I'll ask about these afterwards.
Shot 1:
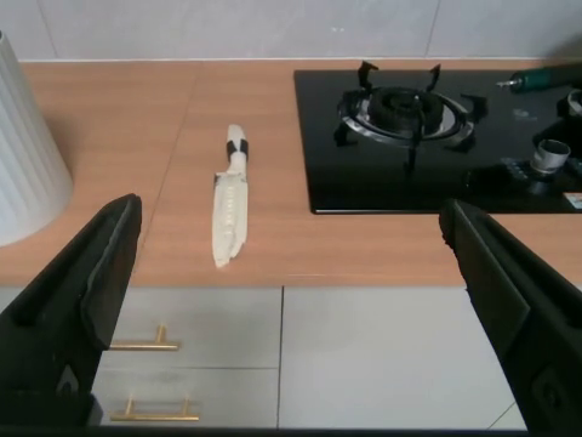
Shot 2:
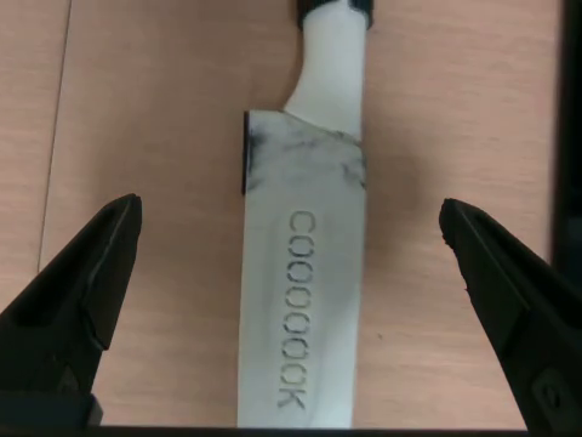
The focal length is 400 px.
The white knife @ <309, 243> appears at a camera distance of 13 cm.
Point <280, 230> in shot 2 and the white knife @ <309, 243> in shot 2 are 1 cm apart.
